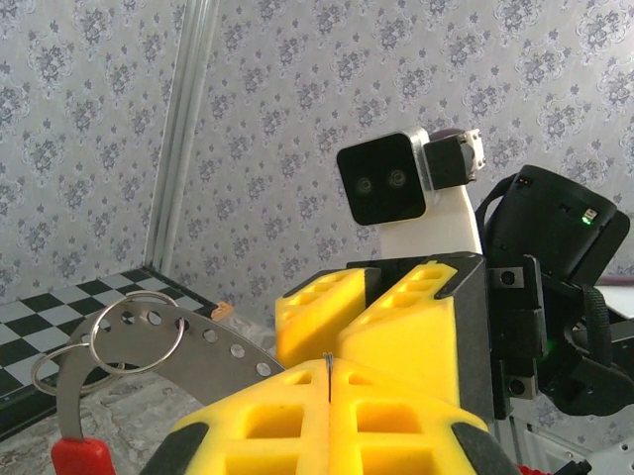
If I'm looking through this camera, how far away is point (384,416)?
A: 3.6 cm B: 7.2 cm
B
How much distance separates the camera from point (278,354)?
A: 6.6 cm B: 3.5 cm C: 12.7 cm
C
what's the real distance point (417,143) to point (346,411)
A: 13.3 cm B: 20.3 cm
A
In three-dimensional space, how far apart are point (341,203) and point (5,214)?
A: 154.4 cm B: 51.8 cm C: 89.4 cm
B
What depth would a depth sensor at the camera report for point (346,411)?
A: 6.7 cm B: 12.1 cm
A
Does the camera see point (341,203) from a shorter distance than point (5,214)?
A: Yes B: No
B
